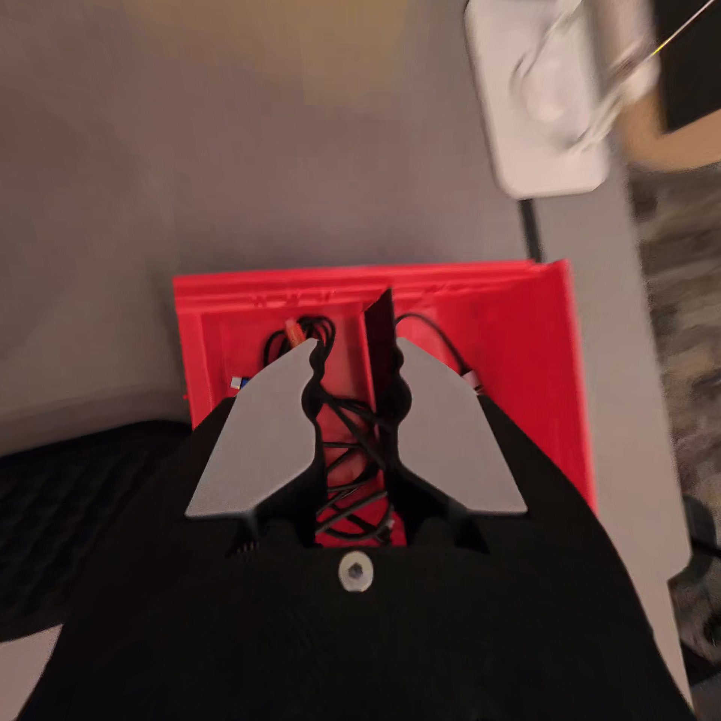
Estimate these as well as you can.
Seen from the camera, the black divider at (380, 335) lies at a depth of 255 mm.
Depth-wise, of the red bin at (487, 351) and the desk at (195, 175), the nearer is the desk.
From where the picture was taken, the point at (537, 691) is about 39 mm away.
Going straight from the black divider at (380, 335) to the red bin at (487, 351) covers 138 mm.
